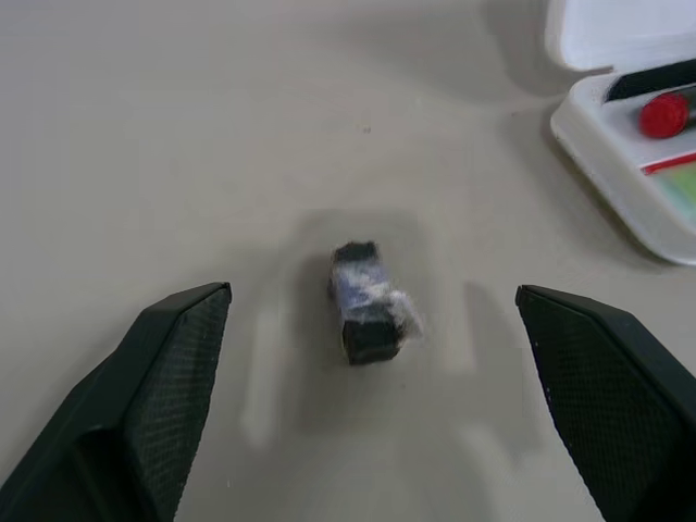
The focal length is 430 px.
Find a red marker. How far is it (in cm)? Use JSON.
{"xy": [666, 116], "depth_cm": 15.7}
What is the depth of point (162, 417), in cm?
6.6
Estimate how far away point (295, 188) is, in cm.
15.2
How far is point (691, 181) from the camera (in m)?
0.143
